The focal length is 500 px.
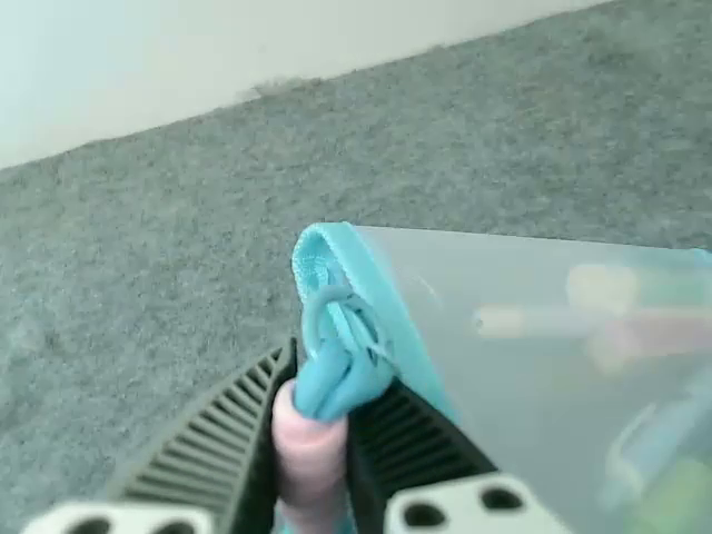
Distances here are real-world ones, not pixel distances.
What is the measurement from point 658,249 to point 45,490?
0.33 metres

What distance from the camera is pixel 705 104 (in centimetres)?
35.0

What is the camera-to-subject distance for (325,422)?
0.296 ft

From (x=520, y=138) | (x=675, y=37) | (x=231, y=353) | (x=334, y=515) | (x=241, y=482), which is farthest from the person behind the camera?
(x=675, y=37)

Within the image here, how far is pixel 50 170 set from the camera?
40.8 centimetres

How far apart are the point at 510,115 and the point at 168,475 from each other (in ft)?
1.17

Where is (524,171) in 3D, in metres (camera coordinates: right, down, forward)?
(0.111, -0.063, 0.329)

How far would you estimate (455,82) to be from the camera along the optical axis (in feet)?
1.34

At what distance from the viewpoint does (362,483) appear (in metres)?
0.08

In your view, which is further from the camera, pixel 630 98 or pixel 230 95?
pixel 230 95

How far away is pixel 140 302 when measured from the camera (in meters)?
0.30

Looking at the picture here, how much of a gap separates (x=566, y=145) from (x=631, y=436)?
0.21 metres

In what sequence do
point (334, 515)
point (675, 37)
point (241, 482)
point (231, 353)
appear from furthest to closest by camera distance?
point (675, 37) → point (231, 353) → point (334, 515) → point (241, 482)

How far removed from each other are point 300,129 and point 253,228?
11.2 cm

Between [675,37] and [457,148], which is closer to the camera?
[457,148]

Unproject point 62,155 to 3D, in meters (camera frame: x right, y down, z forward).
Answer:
(-0.244, -0.095, 0.421)

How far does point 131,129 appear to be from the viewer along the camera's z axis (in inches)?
16.98

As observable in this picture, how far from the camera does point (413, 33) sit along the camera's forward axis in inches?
17.18

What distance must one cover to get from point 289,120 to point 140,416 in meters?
0.26

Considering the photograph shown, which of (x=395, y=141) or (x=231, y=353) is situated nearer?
(x=231, y=353)

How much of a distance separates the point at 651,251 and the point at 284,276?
0.20 m

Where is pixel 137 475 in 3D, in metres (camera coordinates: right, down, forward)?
(-0.034, 0.032, 0.079)

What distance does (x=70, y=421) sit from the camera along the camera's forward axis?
0.25 m
